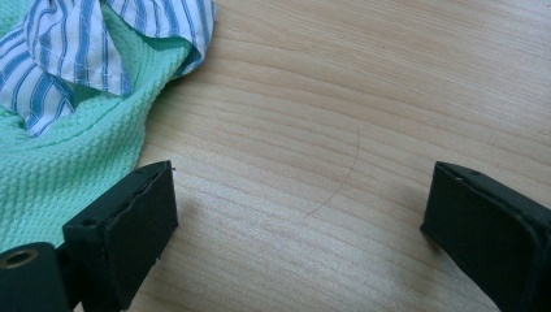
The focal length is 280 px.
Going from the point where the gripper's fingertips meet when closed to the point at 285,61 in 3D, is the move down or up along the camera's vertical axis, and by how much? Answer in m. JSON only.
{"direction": "up", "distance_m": 0.051}

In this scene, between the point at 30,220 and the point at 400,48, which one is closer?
the point at 30,220

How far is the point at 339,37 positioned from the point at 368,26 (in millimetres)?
17

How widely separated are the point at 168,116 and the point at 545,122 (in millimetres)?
156

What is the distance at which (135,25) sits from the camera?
11.7 centimetres

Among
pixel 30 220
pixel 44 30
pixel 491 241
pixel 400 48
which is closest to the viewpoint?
pixel 491 241

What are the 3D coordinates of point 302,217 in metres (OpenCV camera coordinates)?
(0.009, 0.022, 0.098)

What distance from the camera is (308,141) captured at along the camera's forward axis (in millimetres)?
113

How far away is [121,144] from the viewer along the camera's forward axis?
102mm

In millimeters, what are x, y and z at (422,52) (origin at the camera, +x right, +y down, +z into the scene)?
(71, -49, 135)

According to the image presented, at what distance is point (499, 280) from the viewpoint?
0.202 ft

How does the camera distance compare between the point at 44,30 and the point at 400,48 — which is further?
the point at 400,48

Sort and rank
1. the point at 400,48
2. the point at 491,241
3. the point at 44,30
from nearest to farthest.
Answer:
1. the point at 491,241
2. the point at 44,30
3. the point at 400,48

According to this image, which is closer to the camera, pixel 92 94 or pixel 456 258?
pixel 456 258

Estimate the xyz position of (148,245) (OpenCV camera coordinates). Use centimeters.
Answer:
(-3.2, 2.3, 7.1)

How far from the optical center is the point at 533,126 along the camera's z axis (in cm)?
11.5

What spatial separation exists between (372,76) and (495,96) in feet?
0.175

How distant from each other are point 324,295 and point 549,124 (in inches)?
4.56

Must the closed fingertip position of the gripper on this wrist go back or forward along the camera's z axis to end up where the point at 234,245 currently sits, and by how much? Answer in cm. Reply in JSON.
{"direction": "back", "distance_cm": 1.8}

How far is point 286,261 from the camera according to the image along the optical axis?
91mm

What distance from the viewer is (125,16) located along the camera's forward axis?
0.116m

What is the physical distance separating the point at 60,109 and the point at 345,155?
0.111m

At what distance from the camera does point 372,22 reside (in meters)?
0.145

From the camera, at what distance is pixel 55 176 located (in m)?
0.095

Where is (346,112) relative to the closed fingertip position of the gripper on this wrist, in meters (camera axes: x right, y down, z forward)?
(0.021, -0.025, 0.006)

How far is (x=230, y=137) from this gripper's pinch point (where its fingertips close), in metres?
0.030

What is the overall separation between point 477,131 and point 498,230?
0.068 metres
